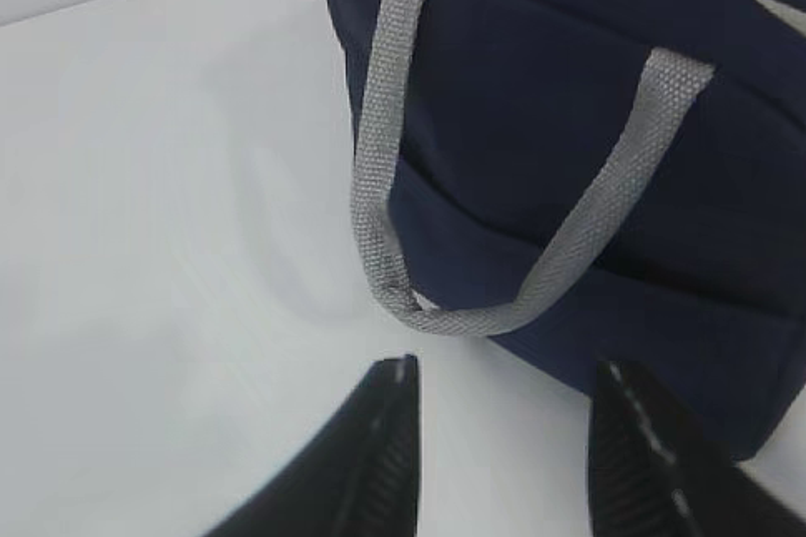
The forward distance from the fingertips along the gripper's axis to the bag located at (658, 110) is 11.5 centimetres.
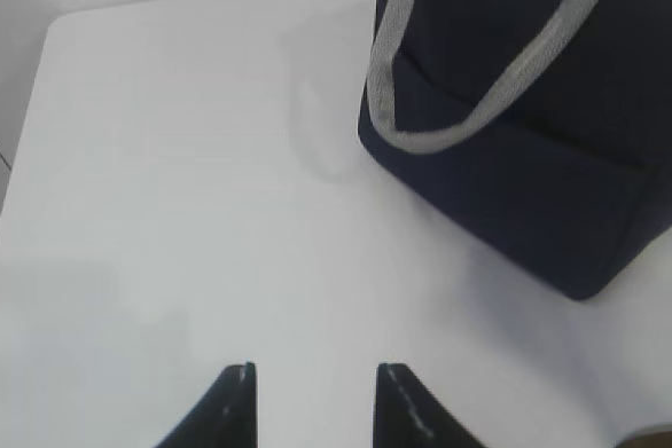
The forward distance from the fingertips along the gripper's axis to the lunch bag located at (529, 139) is 21.9 centimetres.
